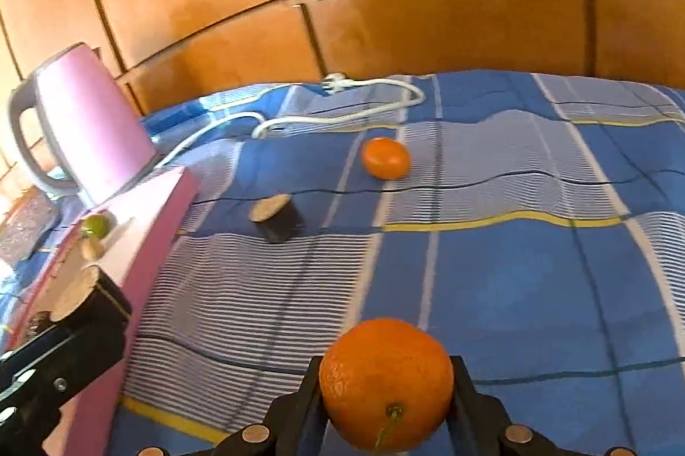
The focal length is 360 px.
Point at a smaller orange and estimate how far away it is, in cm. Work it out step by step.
Position in the image: (385, 157)
Opposite edges: (361, 158), (410, 158)
Apparent span = 410 - 361 = 49 px
Physical span ~ 3.9 cm
Depth = focal length * physical span / apparent span = 360 * 3.9 / 49 = 28.7 cm
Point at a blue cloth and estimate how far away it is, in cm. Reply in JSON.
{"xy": [628, 260], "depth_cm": 17.3}
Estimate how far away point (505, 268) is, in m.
0.193
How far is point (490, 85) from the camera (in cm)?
37.4
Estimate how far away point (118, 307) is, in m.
0.118
